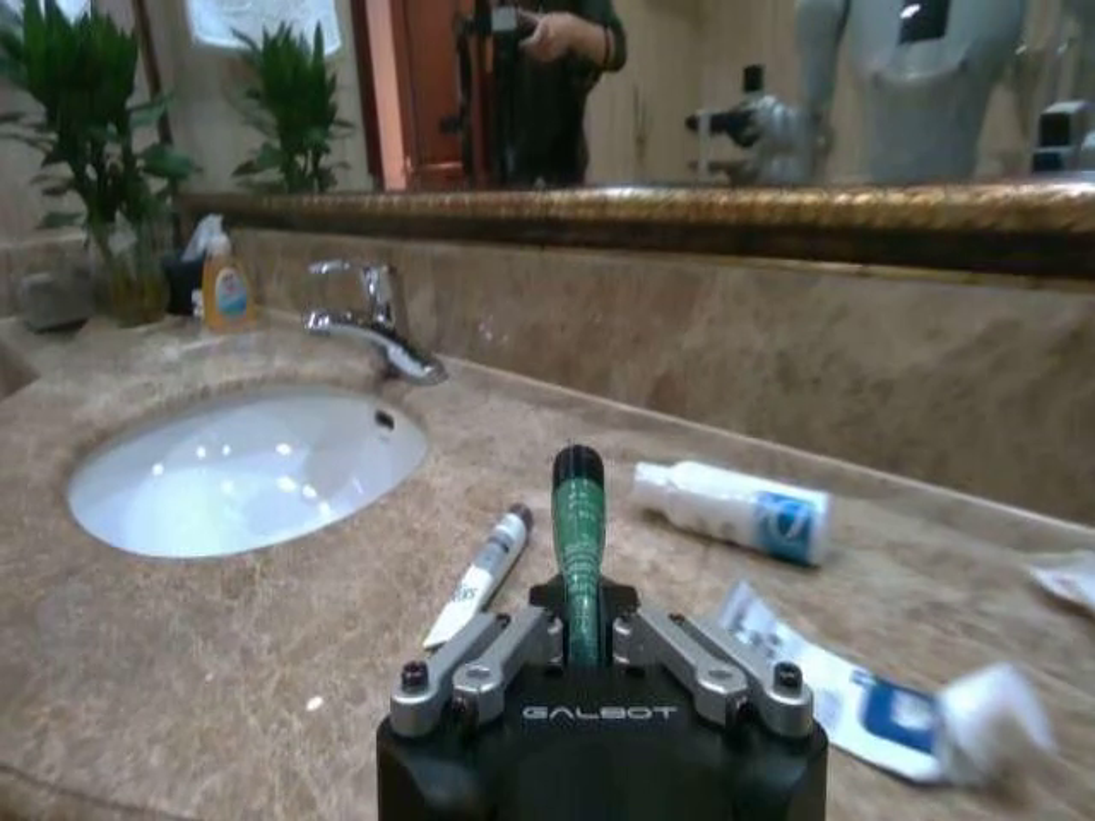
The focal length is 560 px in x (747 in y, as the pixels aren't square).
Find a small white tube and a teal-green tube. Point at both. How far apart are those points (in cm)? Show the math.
Small white tube: at (507, 539), depth ≈ 39.7 cm
Teal-green tube: at (579, 471), depth ≈ 24.8 cm
Difference in the image plane ≈ 6.4 cm
Depth difference = 39.7 - 24.8 = 14.9 cm
Total distance = √(difference in the image plane² + depth difference²) = √(6.4² + 14.9²) = 16.2 cm
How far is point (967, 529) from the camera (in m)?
0.396
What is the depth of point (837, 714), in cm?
28.1
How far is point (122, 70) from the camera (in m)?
1.051
